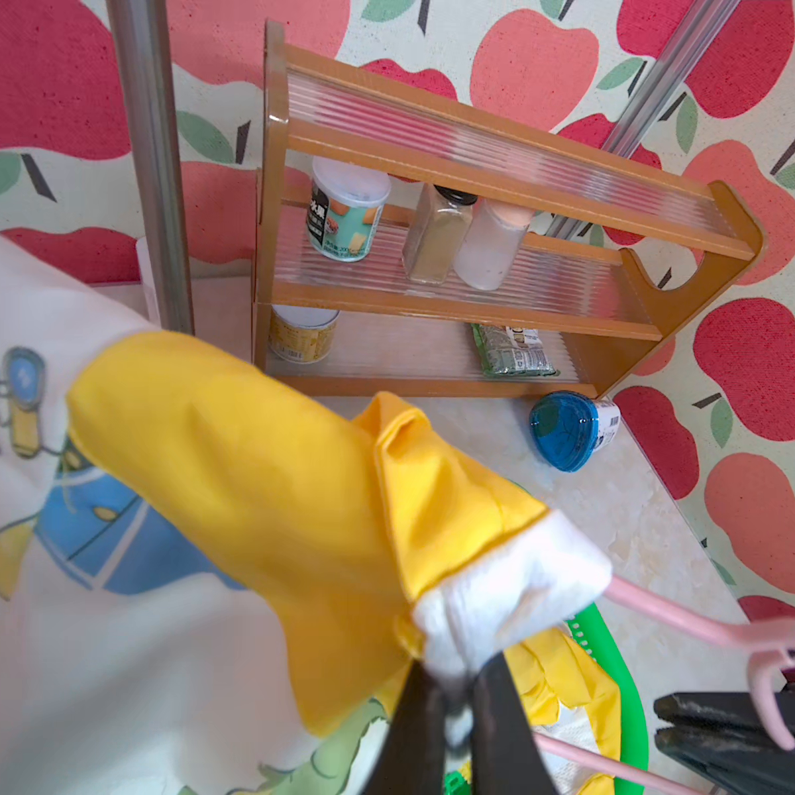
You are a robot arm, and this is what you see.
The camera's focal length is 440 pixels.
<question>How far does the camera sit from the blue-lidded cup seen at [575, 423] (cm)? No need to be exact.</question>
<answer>56</answer>
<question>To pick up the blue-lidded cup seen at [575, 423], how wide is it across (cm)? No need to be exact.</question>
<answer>10</answer>
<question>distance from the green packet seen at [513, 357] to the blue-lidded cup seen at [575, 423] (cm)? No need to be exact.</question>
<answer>12</answer>
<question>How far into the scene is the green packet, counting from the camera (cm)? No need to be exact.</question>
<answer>62</answer>
